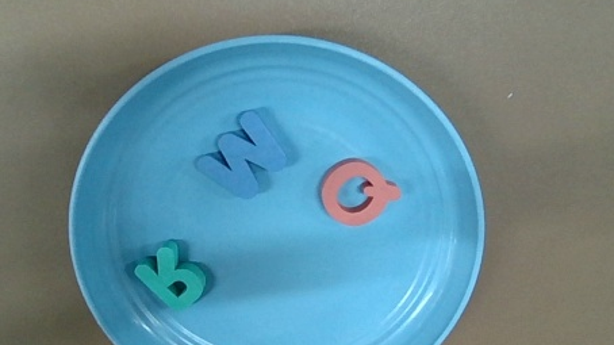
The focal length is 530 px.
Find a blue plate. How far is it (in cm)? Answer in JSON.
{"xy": [317, 311], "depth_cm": 28.4}
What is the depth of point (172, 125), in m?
0.245
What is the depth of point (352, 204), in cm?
26.3
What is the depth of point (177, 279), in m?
0.270
